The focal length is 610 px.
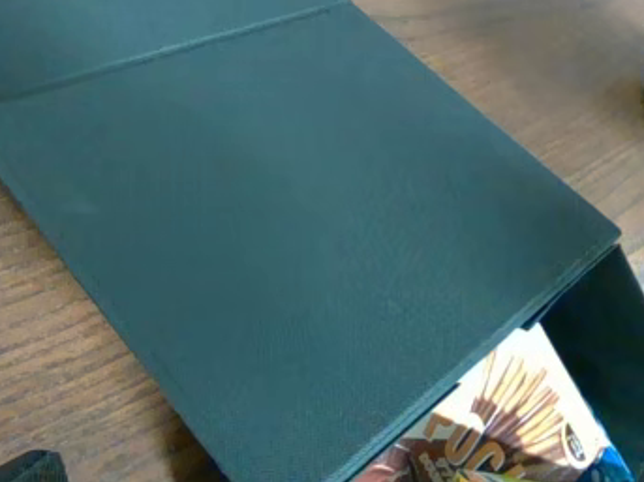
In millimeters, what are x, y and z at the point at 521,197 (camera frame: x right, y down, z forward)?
(89, -19, 271)

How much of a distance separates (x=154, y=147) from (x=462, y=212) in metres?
0.125

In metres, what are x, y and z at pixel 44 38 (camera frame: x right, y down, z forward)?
(-0.107, -0.078, 0.243)

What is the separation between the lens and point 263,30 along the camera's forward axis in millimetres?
297

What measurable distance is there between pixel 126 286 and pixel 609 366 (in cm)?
22.4

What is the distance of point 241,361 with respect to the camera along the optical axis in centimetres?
18.5

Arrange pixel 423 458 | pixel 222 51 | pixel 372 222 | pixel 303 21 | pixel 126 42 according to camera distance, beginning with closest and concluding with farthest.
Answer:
pixel 423 458, pixel 372 222, pixel 126 42, pixel 222 51, pixel 303 21

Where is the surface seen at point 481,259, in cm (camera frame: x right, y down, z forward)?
(6.3, 0.8, 23.9)

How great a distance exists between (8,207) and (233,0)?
0.142 metres

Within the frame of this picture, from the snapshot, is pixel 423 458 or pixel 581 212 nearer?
pixel 423 458

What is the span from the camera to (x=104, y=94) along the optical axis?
245 mm

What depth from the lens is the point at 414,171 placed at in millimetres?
263

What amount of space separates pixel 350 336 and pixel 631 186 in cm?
31.4

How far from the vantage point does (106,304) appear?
0.611 ft

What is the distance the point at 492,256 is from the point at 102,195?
0.148 metres

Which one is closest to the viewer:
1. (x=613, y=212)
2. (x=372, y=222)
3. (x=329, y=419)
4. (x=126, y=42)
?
(x=329, y=419)

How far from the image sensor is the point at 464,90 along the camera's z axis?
0.359m

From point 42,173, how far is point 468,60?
255 mm

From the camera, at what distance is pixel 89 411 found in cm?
21.6

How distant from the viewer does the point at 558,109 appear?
1.317ft

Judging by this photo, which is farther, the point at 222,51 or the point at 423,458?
the point at 222,51

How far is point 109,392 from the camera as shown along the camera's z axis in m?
0.221

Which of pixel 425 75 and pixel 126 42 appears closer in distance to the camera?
pixel 126 42
